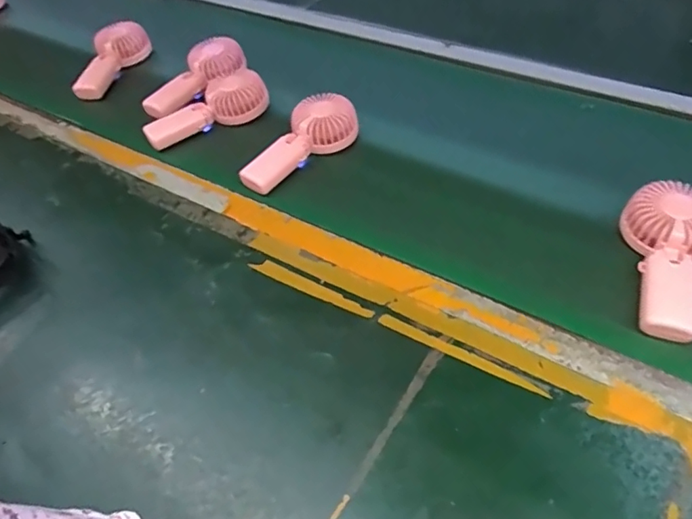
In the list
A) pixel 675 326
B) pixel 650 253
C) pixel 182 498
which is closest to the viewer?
pixel 182 498

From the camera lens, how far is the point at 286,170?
0.666 meters

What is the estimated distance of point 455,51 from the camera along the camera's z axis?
2.779 ft

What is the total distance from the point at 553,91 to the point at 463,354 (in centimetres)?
39.0

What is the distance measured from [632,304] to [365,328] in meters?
0.259

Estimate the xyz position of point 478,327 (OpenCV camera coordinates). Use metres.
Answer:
(0.128, 0.066, 0.505)

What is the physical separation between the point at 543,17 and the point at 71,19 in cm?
92.4

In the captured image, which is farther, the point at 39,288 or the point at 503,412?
the point at 39,288

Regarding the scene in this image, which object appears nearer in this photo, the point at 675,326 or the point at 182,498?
the point at 182,498

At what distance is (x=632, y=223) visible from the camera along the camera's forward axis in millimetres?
547

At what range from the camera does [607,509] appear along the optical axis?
0.387m

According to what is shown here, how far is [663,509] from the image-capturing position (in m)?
0.389

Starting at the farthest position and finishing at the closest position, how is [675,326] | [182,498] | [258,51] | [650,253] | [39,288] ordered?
[258,51] → [39,288] → [650,253] → [675,326] → [182,498]

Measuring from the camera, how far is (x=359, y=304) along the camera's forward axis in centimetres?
53.3

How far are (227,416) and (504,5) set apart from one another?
0.932m

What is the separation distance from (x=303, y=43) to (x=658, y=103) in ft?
1.660

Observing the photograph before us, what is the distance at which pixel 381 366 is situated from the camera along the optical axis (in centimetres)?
48.3

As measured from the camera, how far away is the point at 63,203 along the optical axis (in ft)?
2.202

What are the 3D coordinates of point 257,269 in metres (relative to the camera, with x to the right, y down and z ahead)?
(-0.096, 0.011, 0.569)

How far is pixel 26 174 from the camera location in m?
0.703

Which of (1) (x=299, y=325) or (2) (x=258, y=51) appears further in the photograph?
(2) (x=258, y=51)

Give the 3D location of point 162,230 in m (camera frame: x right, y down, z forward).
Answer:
(-0.218, -0.035, 0.620)

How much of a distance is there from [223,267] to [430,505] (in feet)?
1.044
